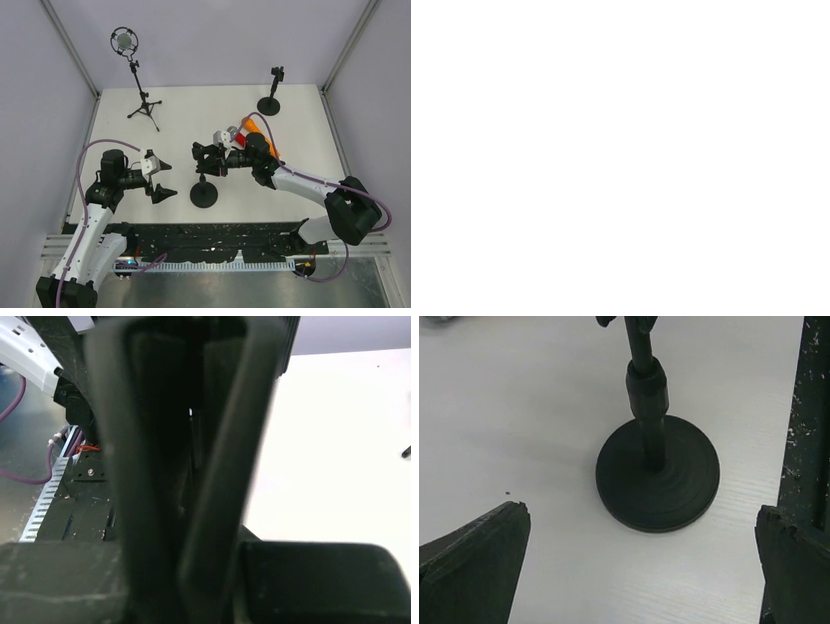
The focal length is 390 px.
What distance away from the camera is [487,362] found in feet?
1.372

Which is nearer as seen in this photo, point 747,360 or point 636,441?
point 636,441

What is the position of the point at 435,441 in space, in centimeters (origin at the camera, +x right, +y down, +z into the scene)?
(-18.0, -2.7, 38.3)

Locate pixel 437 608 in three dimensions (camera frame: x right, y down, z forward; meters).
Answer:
(-0.040, 0.030, 0.087)

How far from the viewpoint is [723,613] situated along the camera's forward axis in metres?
0.303

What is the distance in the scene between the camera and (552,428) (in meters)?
0.380

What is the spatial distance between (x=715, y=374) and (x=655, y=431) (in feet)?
0.509

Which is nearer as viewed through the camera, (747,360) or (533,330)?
(747,360)

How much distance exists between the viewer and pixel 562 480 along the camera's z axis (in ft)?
1.174

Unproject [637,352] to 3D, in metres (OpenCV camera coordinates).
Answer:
(0.007, -0.061, 0.203)

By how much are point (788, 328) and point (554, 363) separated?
0.845 feet

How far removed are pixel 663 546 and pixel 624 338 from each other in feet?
0.749

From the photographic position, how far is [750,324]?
419 millimetres

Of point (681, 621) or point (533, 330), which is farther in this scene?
point (533, 330)

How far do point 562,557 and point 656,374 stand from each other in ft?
0.595

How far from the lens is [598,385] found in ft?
1.302

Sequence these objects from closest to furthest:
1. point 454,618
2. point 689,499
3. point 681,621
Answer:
point 454,618 < point 681,621 < point 689,499

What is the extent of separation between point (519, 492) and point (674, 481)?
0.139 meters

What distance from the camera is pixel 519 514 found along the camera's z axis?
0.143 m

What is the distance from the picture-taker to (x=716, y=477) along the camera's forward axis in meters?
0.344

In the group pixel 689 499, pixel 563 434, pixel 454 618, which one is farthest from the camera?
pixel 563 434

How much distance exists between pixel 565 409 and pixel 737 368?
18.1cm

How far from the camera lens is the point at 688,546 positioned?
0.326m
